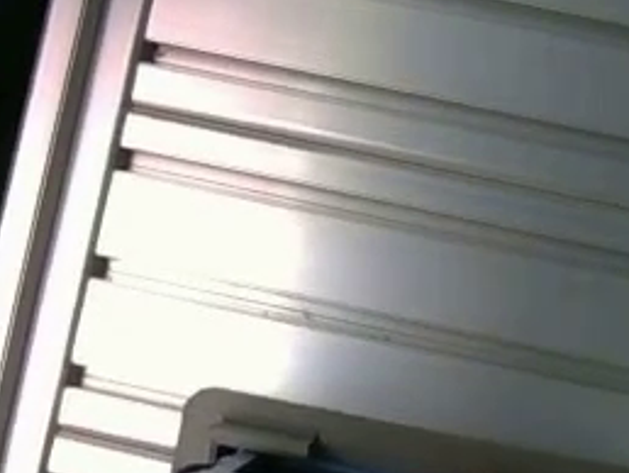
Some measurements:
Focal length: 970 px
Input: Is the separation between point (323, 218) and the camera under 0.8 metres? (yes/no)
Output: yes
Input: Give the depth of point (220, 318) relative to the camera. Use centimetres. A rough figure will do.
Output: 34 centimetres
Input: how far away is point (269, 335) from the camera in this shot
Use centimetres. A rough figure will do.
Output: 34 centimetres
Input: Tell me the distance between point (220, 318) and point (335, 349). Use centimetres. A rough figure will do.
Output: 4 centimetres
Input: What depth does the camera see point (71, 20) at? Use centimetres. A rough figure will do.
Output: 36 centimetres
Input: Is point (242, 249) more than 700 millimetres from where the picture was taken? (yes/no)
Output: no
